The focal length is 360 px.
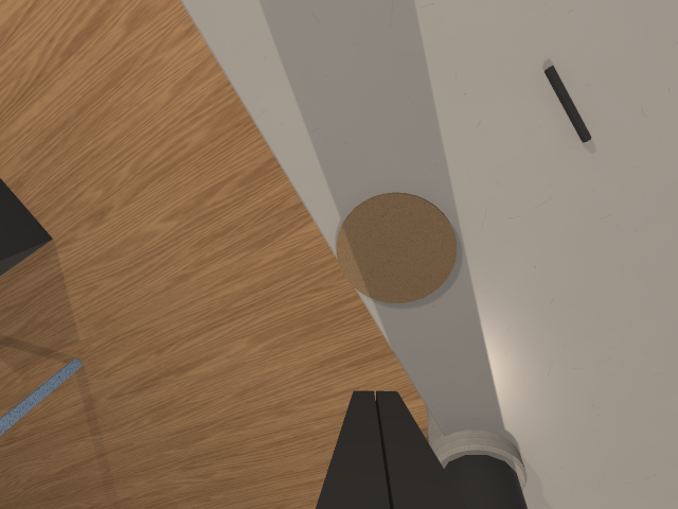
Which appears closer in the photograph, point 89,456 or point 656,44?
point 656,44

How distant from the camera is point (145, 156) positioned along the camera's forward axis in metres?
1.165

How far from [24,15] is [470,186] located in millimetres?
1441

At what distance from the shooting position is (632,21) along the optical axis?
20.6 centimetres

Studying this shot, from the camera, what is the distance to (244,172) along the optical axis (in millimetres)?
1134

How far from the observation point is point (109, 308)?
4.803ft

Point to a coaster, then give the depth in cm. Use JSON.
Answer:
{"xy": [396, 247], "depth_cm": 28.2}

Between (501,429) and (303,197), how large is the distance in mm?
292

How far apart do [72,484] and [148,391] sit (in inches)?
42.26

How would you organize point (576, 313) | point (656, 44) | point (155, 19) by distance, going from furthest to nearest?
1. point (155, 19)
2. point (576, 313)
3. point (656, 44)

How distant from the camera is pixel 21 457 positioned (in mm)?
2045

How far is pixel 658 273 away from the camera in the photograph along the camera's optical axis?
26.2cm

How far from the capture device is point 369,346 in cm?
133.4

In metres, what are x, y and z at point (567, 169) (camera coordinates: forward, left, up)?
(0.243, -0.156, 0.058)

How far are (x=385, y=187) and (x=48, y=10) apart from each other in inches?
52.39

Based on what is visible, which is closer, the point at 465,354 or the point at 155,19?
the point at 465,354

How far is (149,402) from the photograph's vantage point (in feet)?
5.469

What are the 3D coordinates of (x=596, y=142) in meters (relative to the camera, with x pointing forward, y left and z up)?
(0.234, -0.170, 0.073)
